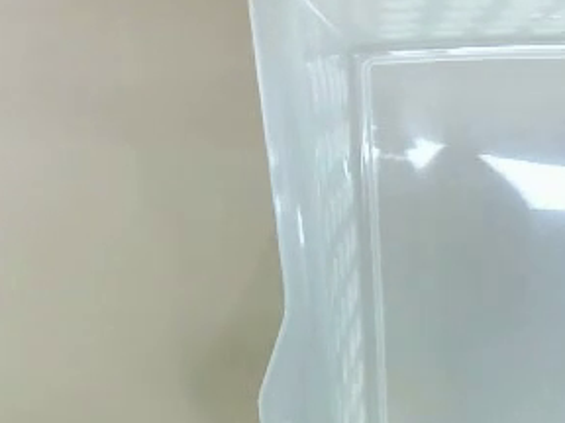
**From where this photo was taken, how far away is the spot at 206,394, in millimetres?**
~227 mm.

**What's farther from the viewpoint: the spot at 69,100 or the spot at 312,343?**
The spot at 69,100.

**How far back from the lens is the spot at 244,134, in millimetres?**
~208 mm.

**What depth does the camera see the spot at 146,284 at, in millimetres?**
~225 mm.

**Distance, the spot at 69,100 to the spot at 206,394, in millimetres?**
~105 mm.

**Please estimate how far the spot at 146,284 lies from the spot at 244,134. In millimetres, please.**
~59 mm.

